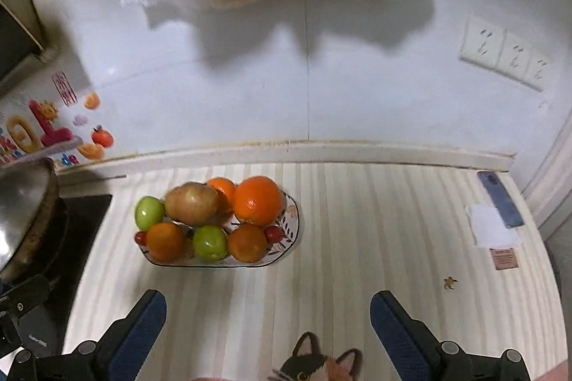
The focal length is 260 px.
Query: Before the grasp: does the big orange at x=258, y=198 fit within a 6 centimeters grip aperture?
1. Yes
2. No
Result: 2
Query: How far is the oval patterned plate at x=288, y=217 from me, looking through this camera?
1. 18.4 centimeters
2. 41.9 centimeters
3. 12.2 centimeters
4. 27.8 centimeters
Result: 2
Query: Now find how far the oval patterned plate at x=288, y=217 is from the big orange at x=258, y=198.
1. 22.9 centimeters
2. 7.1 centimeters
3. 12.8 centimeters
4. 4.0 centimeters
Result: 2
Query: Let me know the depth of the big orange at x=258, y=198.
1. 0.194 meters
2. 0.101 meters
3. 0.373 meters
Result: 3
